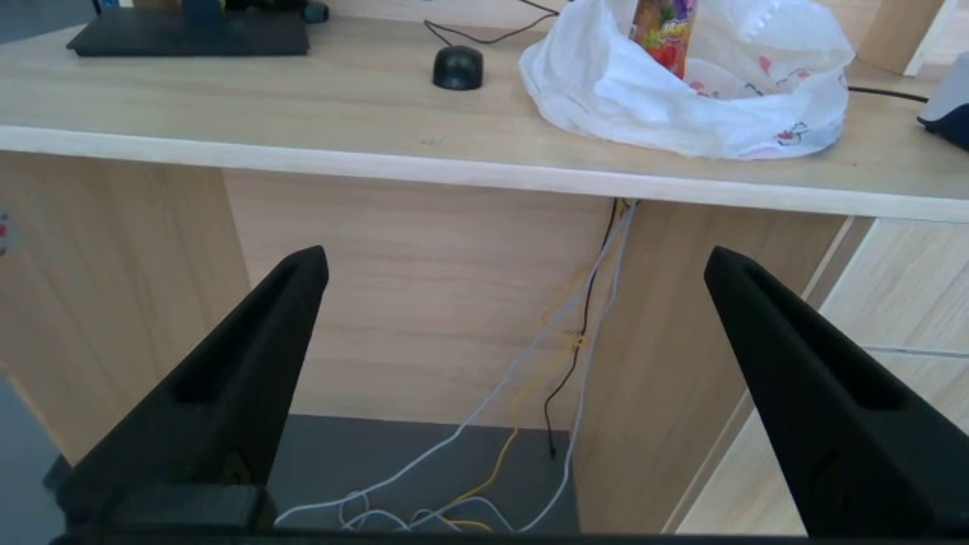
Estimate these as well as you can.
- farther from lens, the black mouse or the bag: The black mouse.
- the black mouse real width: 4.6 cm.
